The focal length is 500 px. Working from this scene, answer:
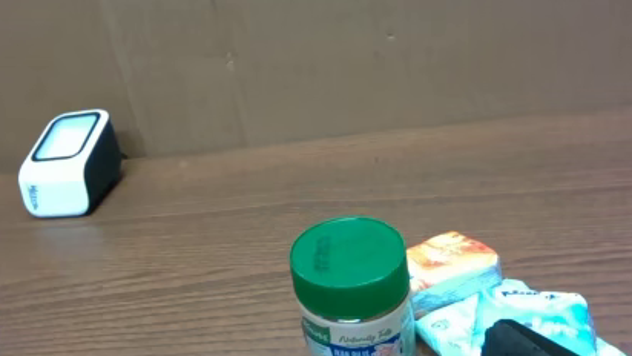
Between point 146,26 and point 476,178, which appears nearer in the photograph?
point 476,178

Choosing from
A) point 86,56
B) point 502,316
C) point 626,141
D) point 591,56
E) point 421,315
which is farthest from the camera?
point 86,56

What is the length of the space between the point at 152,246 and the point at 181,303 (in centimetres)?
10.0

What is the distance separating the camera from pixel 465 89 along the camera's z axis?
0.60m

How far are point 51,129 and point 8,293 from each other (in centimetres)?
23.2

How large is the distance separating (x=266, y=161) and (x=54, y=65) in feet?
1.06

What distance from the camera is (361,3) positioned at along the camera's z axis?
558 millimetres

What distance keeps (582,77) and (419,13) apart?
0.623 ft

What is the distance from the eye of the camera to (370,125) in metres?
0.63

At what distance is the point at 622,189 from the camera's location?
45.4 cm

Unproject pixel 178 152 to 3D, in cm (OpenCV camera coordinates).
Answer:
(-19.2, -3.5, 67.3)

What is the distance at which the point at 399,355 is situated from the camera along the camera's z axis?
294 millimetres

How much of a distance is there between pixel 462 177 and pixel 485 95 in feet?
0.46

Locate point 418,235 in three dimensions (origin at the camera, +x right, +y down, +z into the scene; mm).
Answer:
(83, 48, 433)

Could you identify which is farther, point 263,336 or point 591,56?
point 591,56

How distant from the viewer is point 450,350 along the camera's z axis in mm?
306

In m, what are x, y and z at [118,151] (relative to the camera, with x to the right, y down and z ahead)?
(-0.256, -0.035, 0.616)

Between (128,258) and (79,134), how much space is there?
0.20 meters

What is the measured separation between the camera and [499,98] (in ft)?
1.97

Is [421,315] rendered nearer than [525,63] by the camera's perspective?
Yes

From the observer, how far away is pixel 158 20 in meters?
0.59

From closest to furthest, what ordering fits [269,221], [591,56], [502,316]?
[502,316] → [269,221] → [591,56]

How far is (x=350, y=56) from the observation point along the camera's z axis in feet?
1.93
